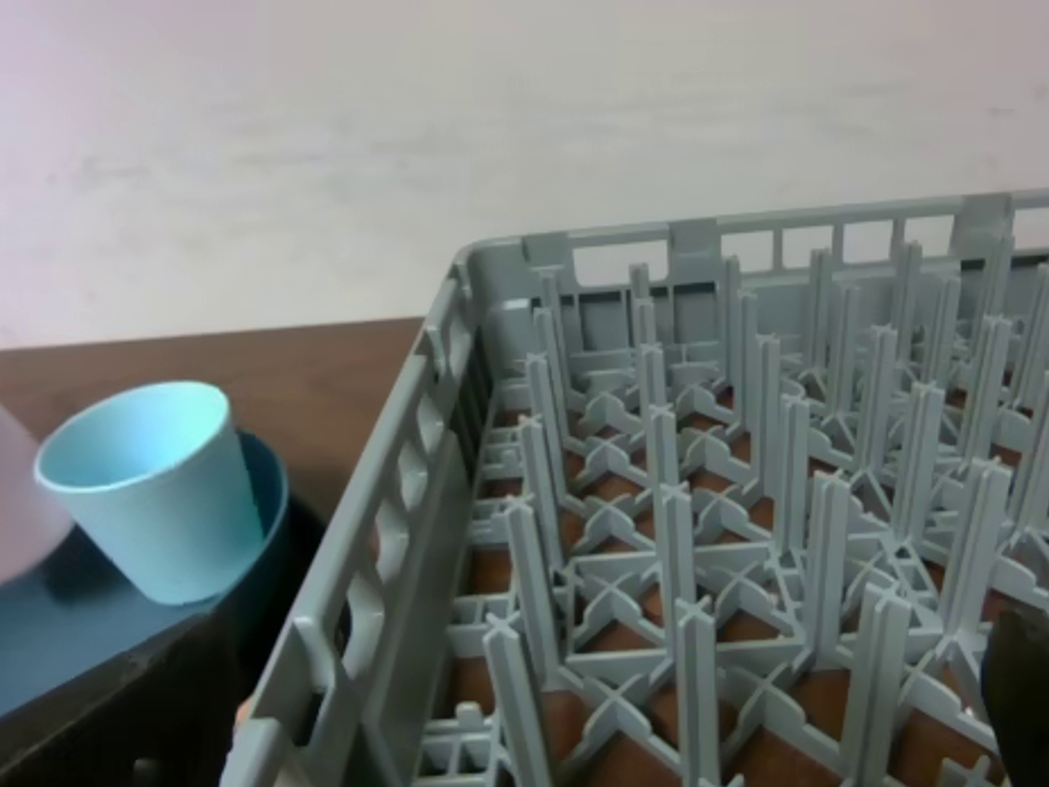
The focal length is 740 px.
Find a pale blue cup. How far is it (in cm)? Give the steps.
Location: (168, 433)
Endpoints: (119, 395), (177, 602)
Apparent span = sqrt((177 - 119)**2 + (602 - 395)**2) = 215 px
Real span ~ 10.0 cm
Depth = focal length * real span / apparent span = 740 * 10.0 / 215 = 34.4 cm
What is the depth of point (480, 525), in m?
0.361
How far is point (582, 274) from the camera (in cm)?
50.3
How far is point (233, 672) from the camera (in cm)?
8.8
